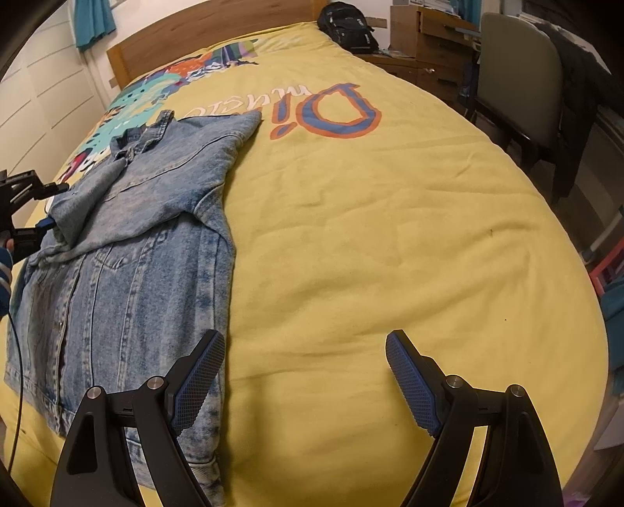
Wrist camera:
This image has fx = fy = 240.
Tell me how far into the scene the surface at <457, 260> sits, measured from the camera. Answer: 170 millimeters
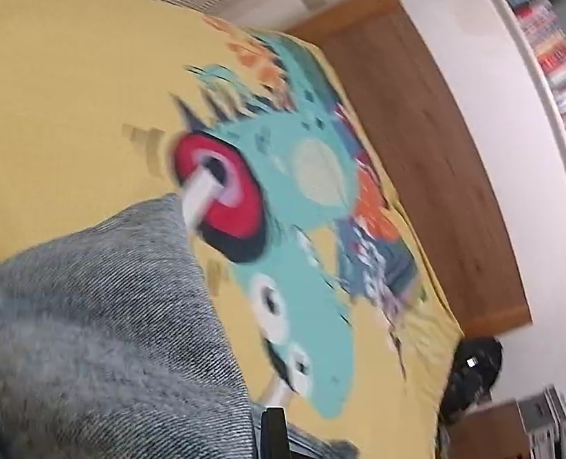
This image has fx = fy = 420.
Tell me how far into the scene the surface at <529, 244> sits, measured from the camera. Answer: 1675 millimeters
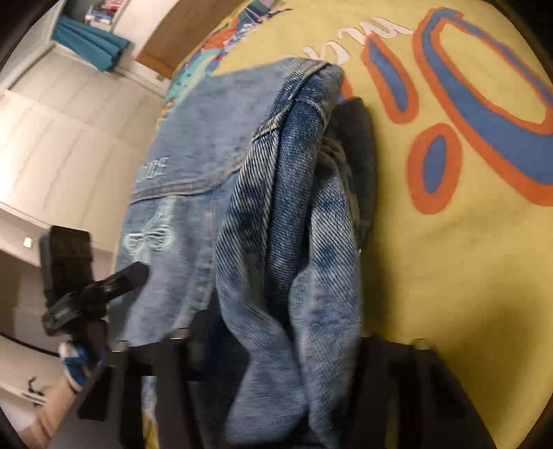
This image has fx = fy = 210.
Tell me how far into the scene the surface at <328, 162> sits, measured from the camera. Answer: 78 millimeters
